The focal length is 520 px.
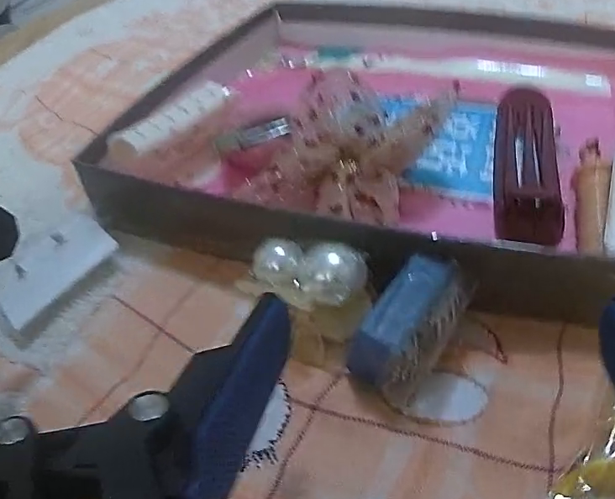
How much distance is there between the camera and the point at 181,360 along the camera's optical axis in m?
0.190

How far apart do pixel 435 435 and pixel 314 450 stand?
3.9 centimetres

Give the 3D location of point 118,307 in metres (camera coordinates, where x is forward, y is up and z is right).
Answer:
(0.214, -0.027, -0.084)

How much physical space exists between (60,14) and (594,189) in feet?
2.255

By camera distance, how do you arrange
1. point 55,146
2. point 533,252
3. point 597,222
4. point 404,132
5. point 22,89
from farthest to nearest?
point 22,89, point 55,146, point 404,132, point 597,222, point 533,252

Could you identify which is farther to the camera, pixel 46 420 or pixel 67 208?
pixel 67 208

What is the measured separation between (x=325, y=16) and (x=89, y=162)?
21.9 centimetres

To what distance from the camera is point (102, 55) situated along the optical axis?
44.9 cm

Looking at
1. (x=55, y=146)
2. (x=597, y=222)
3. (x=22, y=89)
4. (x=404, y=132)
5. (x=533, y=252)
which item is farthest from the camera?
(x=22, y=89)

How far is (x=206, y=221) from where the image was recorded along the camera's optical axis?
217 millimetres

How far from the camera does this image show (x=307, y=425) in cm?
16.5

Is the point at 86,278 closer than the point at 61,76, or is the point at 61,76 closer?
the point at 86,278

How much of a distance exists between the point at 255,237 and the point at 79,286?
0.302 ft

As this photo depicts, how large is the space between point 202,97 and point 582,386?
0.230 metres

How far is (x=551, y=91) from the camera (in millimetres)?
296

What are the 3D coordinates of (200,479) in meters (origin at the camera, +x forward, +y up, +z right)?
(0.074, -0.035, -0.018)

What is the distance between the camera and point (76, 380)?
7.38 inches

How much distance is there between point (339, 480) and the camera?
0.148 m

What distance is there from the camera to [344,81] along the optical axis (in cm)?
24.7

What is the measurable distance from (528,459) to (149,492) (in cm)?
12.1

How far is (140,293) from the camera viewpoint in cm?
21.9

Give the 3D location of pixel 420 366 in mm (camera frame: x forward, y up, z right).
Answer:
(159, -38, 34)
